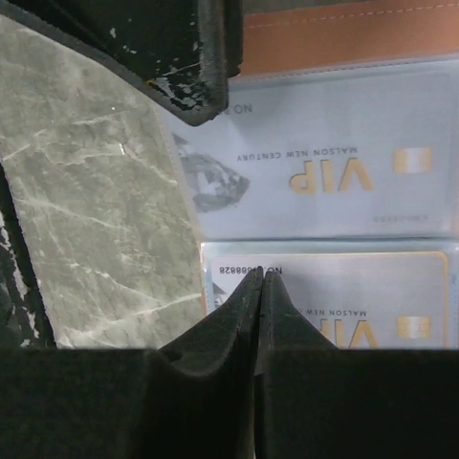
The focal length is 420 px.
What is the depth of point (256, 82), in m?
0.133
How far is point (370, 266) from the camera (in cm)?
14.6
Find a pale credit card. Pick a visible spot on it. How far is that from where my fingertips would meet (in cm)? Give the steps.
Where the fingertips would meet: at (263, 279), depth ≈ 14.9 cm
Pale credit card: at (329, 158), depth ≈ 13.6 cm
Ahead = object depth − fingertip depth = 13.6 − 14.9 = -1.3 cm
Right of the fingertips ≈ 2.2 cm
Down from the fingertips ≈ -4.1 cm
Distance = √(ahead² + right² + down²) = √((-1.3)² + 2.2² + (-4.1)²) = 4.8 cm
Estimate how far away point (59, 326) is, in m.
0.202
